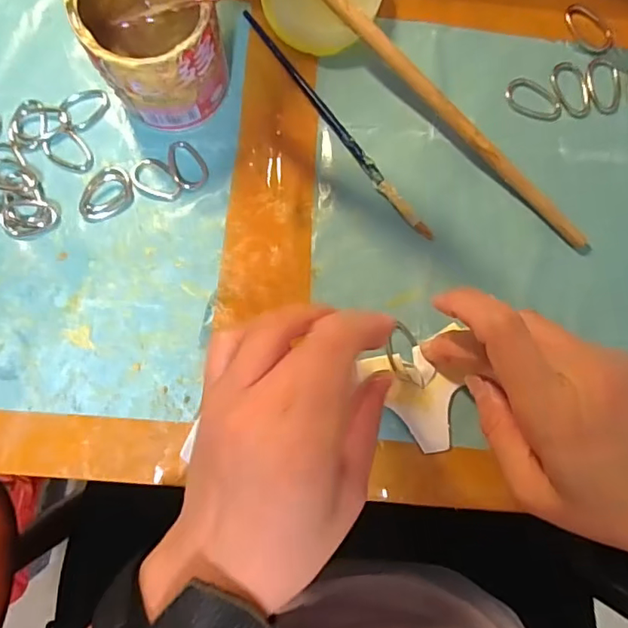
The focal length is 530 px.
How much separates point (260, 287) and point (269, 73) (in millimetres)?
124

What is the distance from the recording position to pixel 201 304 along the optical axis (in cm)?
29.1

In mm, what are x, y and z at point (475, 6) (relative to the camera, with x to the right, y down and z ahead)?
(98, -187, 310)

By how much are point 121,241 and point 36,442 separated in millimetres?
114

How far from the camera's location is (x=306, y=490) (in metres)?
0.188

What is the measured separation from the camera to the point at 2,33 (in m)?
0.291

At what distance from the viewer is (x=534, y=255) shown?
30.2 cm

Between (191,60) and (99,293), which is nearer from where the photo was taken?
(191,60)

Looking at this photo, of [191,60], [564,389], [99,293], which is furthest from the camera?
[99,293]

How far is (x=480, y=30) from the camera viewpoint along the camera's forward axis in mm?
309

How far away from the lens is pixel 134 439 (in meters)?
0.287

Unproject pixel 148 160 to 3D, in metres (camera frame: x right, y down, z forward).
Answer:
(-0.093, -0.086, 0.295)

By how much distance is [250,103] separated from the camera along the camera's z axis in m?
0.297

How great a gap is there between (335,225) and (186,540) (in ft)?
0.575

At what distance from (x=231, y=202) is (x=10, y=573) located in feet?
0.992

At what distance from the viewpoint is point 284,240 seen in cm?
29.5

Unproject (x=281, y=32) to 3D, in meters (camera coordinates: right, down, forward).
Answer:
(-0.018, -0.160, 0.294)

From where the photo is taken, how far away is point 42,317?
0.287 metres

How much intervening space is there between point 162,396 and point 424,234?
0.170 metres

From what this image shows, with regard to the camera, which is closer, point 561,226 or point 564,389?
point 564,389

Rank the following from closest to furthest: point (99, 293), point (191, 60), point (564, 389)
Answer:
point (564, 389) → point (191, 60) → point (99, 293)

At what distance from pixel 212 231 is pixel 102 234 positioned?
0.059 metres

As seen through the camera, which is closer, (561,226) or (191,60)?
(191,60)
